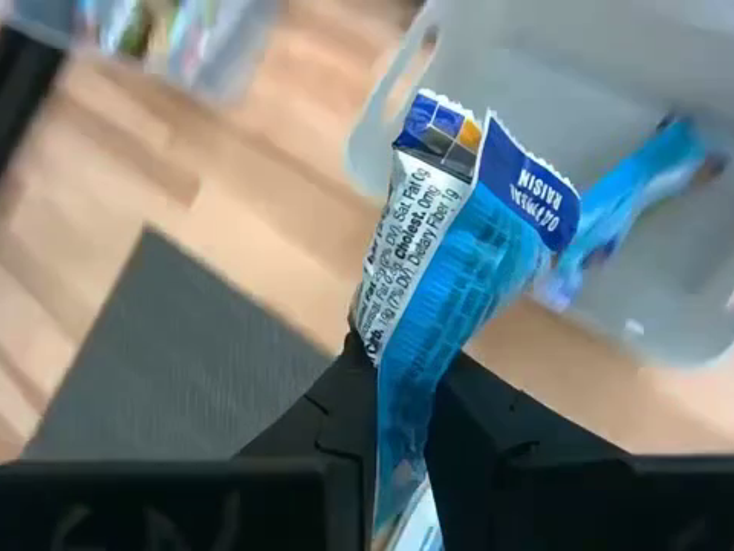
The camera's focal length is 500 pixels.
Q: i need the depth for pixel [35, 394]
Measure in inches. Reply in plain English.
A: It's roughly 16.3 inches from the lens.
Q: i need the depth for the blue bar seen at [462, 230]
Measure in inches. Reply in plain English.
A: It's roughly 3.1 inches from the lens.
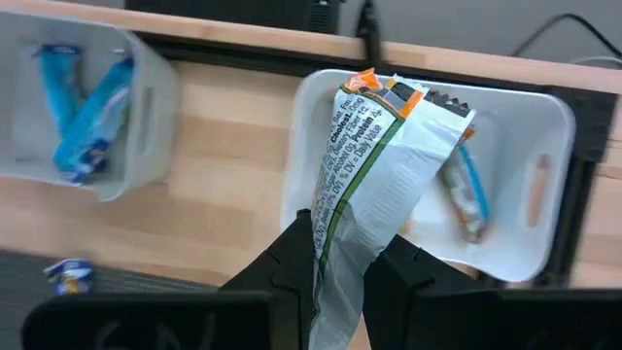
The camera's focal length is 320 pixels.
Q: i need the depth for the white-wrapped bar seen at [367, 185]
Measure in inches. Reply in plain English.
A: It's roughly 3.0 inches from the lens.
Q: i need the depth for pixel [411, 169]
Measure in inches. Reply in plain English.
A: It's roughly 2.9 inches from the lens.
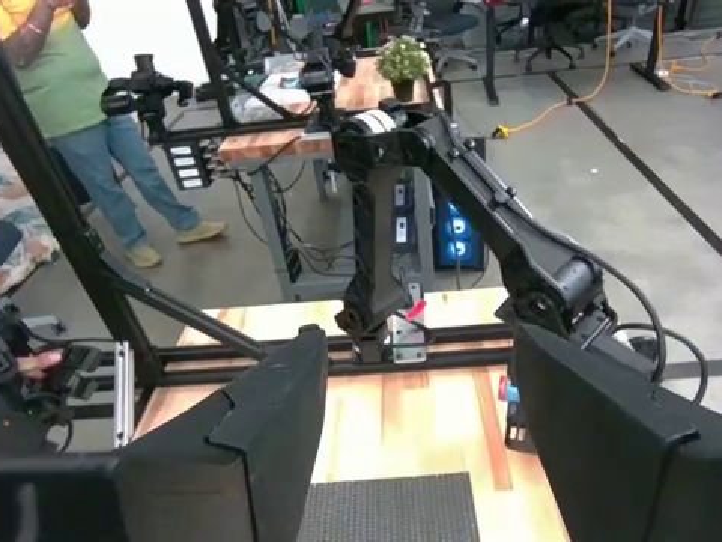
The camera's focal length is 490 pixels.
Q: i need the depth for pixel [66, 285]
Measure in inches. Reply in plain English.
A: It's roughly 108.1 inches from the lens.
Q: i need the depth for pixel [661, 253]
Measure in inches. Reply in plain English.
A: It's roughly 89.5 inches from the lens.
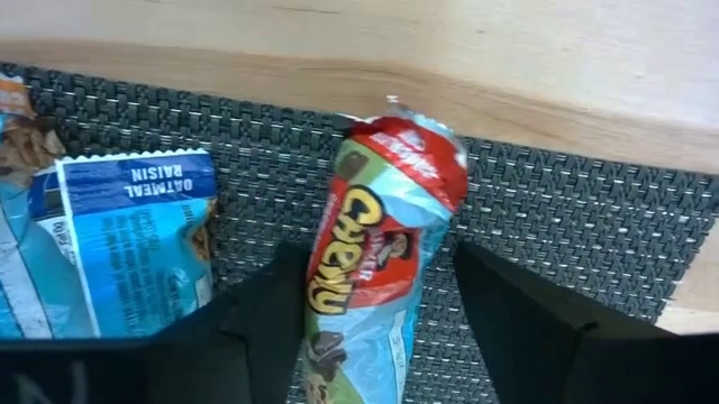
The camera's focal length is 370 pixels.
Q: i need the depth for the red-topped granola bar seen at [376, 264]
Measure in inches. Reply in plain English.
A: It's roughly 3.2 inches from the lens.
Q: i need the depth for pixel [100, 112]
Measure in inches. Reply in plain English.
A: It's roughly 3.7 inches from the lens.
